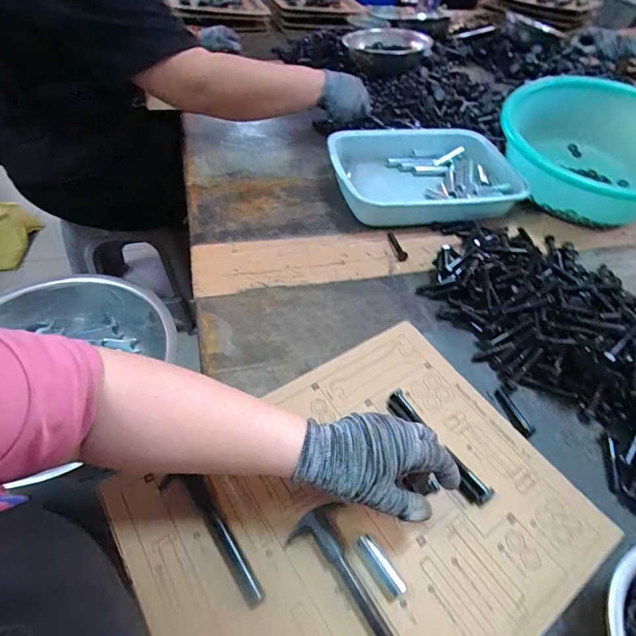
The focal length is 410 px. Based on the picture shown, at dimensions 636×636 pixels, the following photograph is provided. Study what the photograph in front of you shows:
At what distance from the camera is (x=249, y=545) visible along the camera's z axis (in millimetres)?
353

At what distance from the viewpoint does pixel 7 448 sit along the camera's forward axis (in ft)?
0.756

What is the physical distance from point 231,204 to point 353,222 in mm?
207

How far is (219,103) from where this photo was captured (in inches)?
32.80

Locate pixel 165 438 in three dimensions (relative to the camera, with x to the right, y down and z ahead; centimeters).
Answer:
(-10.9, 8.6, 29.6)

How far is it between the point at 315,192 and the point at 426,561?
0.595 m

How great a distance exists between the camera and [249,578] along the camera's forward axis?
335 mm

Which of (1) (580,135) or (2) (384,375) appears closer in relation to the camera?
(2) (384,375)

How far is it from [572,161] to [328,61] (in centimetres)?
66.7

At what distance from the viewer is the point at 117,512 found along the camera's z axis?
35.8 cm

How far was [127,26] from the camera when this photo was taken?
0.732 m

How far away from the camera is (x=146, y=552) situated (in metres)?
0.342

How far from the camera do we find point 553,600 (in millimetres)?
341

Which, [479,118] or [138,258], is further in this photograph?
[138,258]

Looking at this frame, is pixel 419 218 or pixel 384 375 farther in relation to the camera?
pixel 419 218

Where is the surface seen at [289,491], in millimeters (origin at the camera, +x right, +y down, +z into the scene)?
(-27, 161, 384)

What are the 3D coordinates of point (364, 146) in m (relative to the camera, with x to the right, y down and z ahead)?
(0.090, -0.330, 0.800)

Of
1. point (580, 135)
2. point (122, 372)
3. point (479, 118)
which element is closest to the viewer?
point (122, 372)

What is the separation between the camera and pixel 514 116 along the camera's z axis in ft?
2.611

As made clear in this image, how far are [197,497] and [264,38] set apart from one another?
1.452 metres

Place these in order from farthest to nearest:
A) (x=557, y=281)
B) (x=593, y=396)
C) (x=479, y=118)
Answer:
(x=479, y=118) → (x=557, y=281) → (x=593, y=396)

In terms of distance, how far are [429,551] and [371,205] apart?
1.545ft

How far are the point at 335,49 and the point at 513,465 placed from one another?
1093mm
